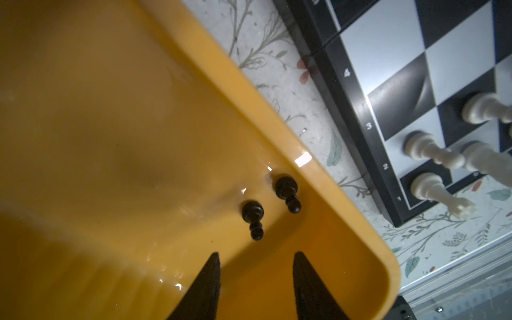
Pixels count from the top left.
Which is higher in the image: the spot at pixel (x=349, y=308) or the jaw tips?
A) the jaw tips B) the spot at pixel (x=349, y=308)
A)
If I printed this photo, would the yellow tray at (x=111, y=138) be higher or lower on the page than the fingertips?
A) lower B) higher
B)
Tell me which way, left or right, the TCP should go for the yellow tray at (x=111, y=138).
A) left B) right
A)
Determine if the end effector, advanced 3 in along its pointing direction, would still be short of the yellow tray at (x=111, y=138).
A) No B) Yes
A)
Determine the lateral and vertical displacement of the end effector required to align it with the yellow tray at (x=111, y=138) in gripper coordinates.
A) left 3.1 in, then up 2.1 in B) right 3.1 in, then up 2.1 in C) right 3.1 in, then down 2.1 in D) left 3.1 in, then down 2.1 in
A)
